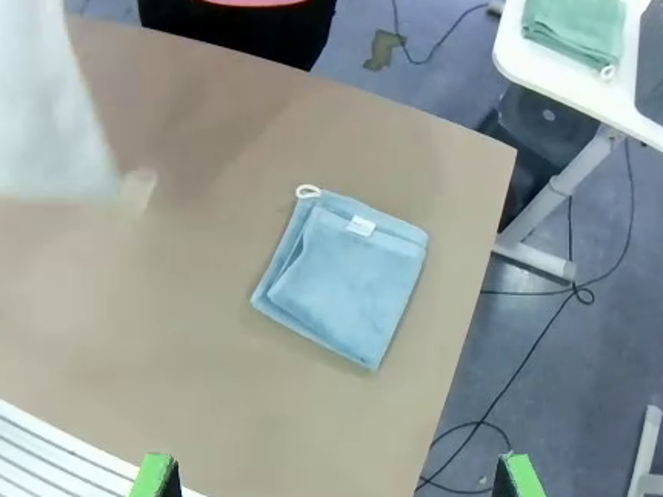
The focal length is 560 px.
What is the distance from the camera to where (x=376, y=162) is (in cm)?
77.3

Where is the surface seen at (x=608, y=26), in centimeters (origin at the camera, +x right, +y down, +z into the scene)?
(49.9, -41.8, 88.2)

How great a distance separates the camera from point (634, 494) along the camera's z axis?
4.691 feet

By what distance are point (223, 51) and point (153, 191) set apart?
0.253 metres

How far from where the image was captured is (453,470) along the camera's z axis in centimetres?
147.7

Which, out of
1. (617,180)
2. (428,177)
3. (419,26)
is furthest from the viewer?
(419,26)

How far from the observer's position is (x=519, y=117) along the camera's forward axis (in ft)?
4.476

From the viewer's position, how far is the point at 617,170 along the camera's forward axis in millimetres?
1835

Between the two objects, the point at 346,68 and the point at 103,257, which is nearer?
the point at 103,257

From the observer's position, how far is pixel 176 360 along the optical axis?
2.188ft

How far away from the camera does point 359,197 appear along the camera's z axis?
29.70 inches

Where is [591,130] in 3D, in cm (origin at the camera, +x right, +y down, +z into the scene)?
(69.6, -33.4, 137.8)

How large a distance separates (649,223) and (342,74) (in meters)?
1.209

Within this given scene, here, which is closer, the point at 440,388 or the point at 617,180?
the point at 440,388

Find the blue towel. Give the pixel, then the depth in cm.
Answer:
[340,286], 67.9 cm

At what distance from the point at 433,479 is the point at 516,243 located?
73.5 centimetres

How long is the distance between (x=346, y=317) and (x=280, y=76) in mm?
384

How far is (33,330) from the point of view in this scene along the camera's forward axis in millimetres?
668
